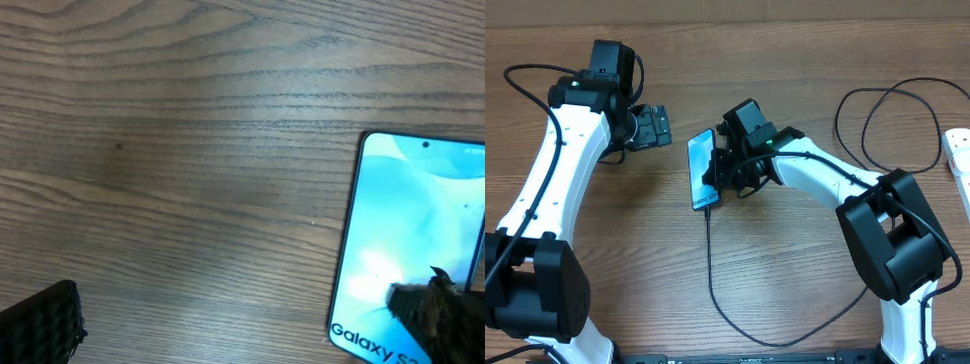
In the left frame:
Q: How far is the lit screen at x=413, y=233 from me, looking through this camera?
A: Approx. 228 millimetres
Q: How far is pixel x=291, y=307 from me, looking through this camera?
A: Approx. 242 millimetres
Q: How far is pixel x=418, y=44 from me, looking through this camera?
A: Approx. 212 millimetres
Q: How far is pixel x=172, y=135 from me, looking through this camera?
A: Approx. 212 millimetres
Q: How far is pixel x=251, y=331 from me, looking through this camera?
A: Approx. 243 millimetres
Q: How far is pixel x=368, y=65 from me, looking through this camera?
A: Approx. 213 millimetres
